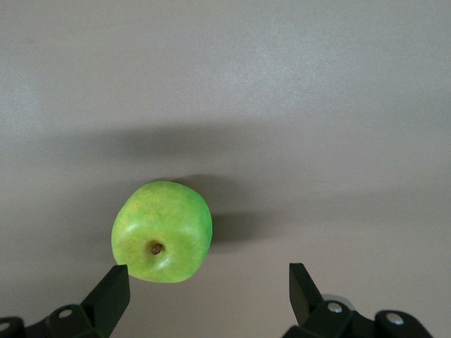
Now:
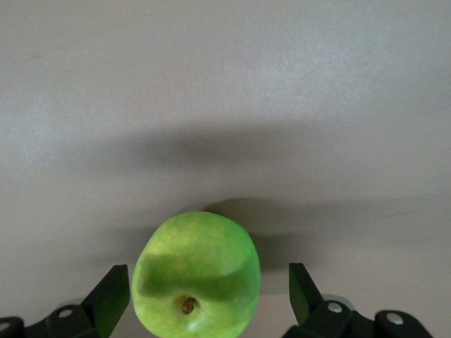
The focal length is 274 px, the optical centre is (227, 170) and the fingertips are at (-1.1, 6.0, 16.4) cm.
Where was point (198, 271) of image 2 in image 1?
[166, 221]
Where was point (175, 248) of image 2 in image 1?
[149, 204]
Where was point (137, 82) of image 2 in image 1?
[121, 74]
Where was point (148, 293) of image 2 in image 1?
[126, 238]
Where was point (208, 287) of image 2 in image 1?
[173, 233]
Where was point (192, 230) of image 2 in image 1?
[162, 192]
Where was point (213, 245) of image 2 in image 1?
[178, 203]
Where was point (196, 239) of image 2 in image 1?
[166, 198]
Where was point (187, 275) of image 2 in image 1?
[158, 223]
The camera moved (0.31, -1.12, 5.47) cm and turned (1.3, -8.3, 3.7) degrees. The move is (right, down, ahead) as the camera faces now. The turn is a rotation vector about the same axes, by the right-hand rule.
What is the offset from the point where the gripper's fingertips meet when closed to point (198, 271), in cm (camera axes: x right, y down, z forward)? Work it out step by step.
Same point in image 1: (166, 221)
Lens distortion: small
Corrected for the turn = (166, 221) rotated by (-1.3, 8.3, -3.7) degrees = (210, 229)
Parallax in y = 229 - 271 = -42 px
Pixels from centre = 229 - 170 = 59 px
Depth = (focal length × move down - pixels from centre × move ahead) / parallax = (274 × (-1.12) - 59 × 5.47) / (-42) = (-306.88 - 322.73) / (-42) = -629.61 / (-42) = 15.0 cm
Right of the camera = (x - centre x) × depth / focal length = (198 - 227) × 15.0 / 274 = -1.6 cm
Down from the camera = (y - centre y) × depth / focal length = (271 - 170) × 15.0 / 274 = 5.5 cm
From the fingertips = (right, down, depth) - fingertips = (-1.6, 5.5, 15.0) - (-1.1, 6.0, 16.4) = (-0.5, -0.5, -1.4) cm
Is that point where the fingertips would close? yes
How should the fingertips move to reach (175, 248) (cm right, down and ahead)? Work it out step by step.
Same point in image 1: (149, 204)
Lens distortion: small
Corrected for the turn = (149, 204) rotated by (-1.3, 8.3, -3.7) degrees = (193, 213)
Parallax in y = 213 - 248 = -35 px
Pixels from centre = 213 - 170 = 43 px
Depth = (focal length × move down - pixels from centre × move ahead) / parallax = (274 × (-1.12) - 43 × 5.47) / (-35) = (-306.88 - 235.21) / (-35) = -542.09 / (-35) = 15.5 cm
Right of the camera = (x - centre x) × depth / focal length = (175 - 227) × 15.5 / 274 = -2.9 cm
Down from the camera = (y - centre y) × depth / focal length = (248 - 170) × 15.5 / 274 = 4.4 cm
From the fingertips = (right, down, depth) - fingertips = (-2.9, 4.4, 15.5) - (-1.1, 6.0, 16.4) = (-1.8, -1.6, -0.9) cm
Is that point where the fingertips would close? maybe
